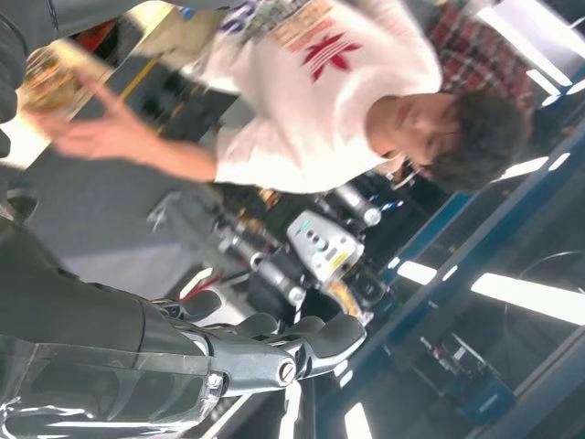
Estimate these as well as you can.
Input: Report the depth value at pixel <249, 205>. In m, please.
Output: Depth: 2.162 meters.
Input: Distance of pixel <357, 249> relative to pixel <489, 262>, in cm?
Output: It comes to 234.9 centimeters.
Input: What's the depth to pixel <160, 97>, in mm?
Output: I'd say 2173 millimeters.
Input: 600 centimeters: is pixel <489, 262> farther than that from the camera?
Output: No
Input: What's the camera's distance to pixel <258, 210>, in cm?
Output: I'd say 213.8 centimeters.
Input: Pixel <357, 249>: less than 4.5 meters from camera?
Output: Yes
